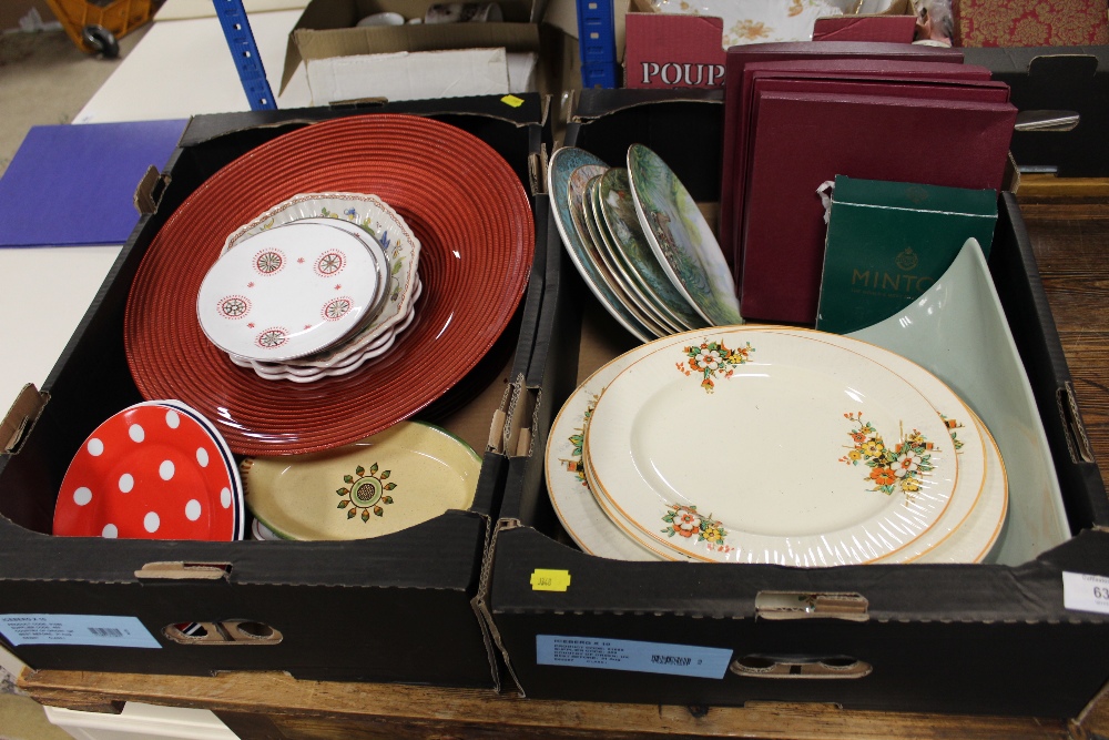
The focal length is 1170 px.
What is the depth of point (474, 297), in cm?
103.3
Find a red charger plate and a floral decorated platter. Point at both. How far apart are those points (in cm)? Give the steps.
Red charger plate: pixel (450, 273), depth ≈ 108.1 cm
Floral decorated platter: pixel (935, 545), depth ≈ 79.8 cm
Difference in the image plane ≈ 41.4 cm
Depth difference = 108.1 − 79.8 = 28.3 cm
Total distance = √(difference in the image plane² + depth difference²) = √(41.4² + 28.3²) = 50.1 cm
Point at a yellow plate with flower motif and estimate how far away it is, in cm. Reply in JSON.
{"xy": [364, 484], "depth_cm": 98.6}
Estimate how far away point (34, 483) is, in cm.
91.4
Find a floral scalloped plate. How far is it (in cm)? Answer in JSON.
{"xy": [767, 450], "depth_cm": 90.2}
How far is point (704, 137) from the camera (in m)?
1.161
